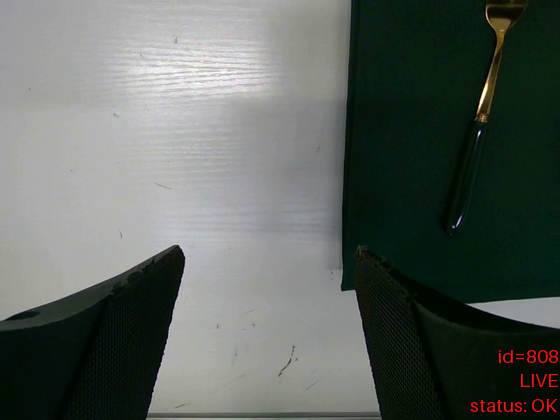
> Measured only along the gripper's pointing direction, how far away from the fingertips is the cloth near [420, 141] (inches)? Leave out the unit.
4
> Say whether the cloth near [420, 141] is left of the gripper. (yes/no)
No
